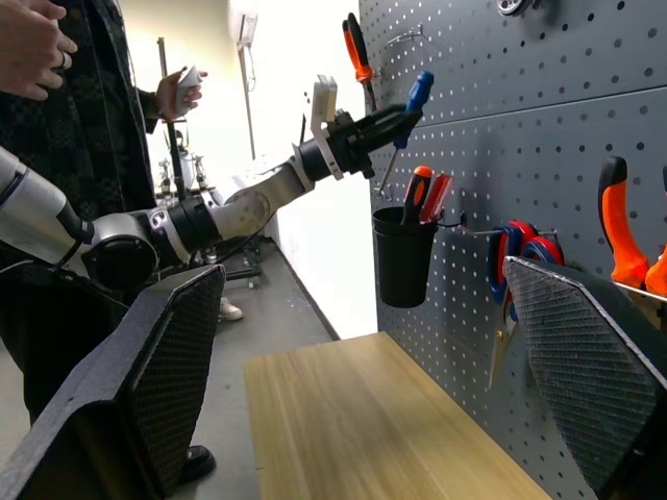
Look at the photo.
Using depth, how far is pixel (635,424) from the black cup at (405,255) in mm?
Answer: 449 mm.
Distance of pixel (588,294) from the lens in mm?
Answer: 73 mm.
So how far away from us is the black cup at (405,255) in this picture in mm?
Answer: 507 mm.
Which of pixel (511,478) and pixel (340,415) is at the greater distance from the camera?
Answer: Pixel (340,415).
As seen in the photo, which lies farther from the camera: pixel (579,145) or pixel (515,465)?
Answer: Pixel (515,465).
